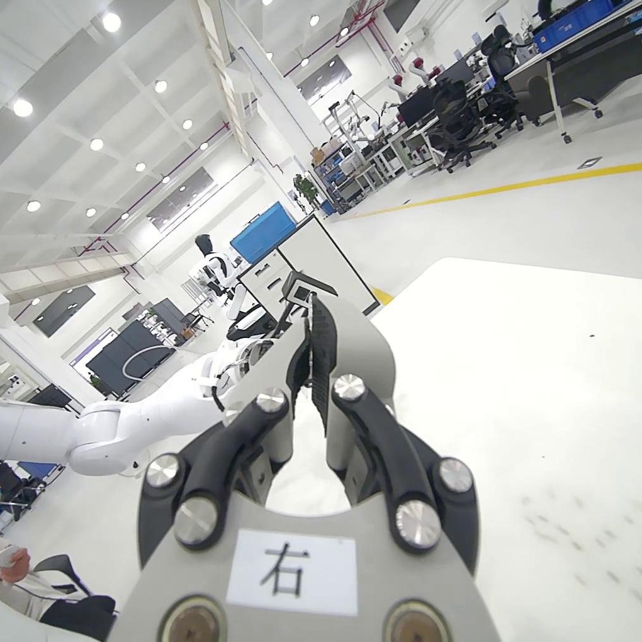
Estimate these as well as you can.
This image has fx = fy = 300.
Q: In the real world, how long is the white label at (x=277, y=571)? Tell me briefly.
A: Around 0.9 inches long.
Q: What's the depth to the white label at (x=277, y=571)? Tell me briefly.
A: Estimated at 2.0 inches.
